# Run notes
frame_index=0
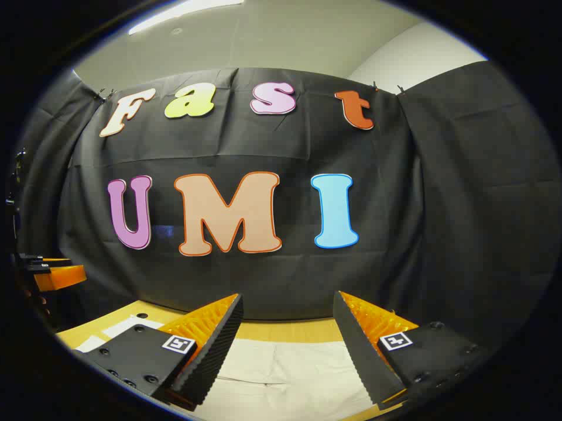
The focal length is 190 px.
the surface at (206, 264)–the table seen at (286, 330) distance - 391 millimetres.
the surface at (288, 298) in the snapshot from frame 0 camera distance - 592 millimetres.
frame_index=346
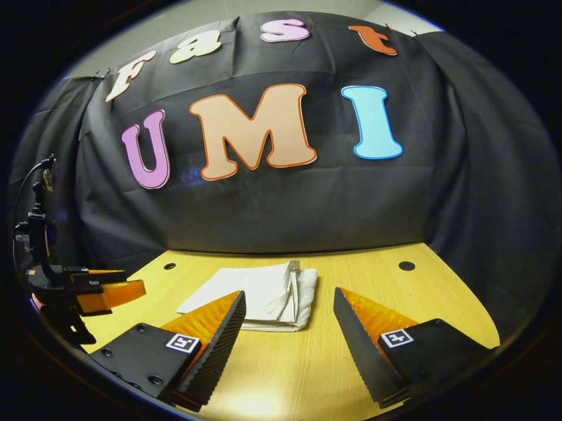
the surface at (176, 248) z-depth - 725 millimetres.
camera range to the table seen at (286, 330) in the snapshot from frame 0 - 539 millimetres.
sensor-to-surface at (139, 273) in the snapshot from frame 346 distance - 563 millimetres.
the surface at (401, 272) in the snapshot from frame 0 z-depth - 619 millimetres.
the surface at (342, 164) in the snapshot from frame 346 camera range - 500 millimetres.
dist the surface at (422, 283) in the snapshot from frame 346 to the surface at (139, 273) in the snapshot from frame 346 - 986 millimetres.
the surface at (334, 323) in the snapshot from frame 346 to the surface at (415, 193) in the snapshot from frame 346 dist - 487 millimetres.
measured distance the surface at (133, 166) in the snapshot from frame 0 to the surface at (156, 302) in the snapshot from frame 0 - 657 millimetres.
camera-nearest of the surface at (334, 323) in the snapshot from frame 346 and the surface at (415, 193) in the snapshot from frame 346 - The surface at (334, 323) in the snapshot from frame 346.
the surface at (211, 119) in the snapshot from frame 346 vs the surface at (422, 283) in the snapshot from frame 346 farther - The surface at (211, 119) in the snapshot from frame 346.
